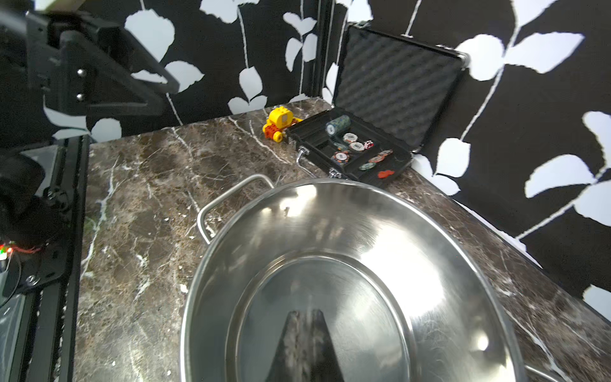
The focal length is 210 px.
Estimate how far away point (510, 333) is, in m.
0.167
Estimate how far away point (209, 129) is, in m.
0.622
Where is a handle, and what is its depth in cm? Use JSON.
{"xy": [304, 152], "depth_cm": 53.7}
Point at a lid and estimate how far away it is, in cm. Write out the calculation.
Position in the image: (397, 76)
Edge pixels: (342, 49), (444, 105)
Size in the image = sqrt((444 - 342)^2 + (105 - 49)^2) = 116 px
Actual size: about 29.7 cm
Distance from the camera = focal length * actual size / size in the image = 210 * 29.7 / 116 = 53.8 cm
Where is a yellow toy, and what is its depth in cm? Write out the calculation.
Position in the image: (281, 118)
Edge pixels: (265, 137), (291, 111)
Size in the image = sqrt((291 - 265)^2 + (137 - 111)^2) = 37 px
Actual size: about 9.6 cm
Distance from the camera = focal length * actual size / size in the image = 210 * 9.6 / 37 = 54.5 cm
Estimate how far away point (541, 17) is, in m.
0.332
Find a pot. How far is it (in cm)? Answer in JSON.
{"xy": [380, 276], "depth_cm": 34.6}
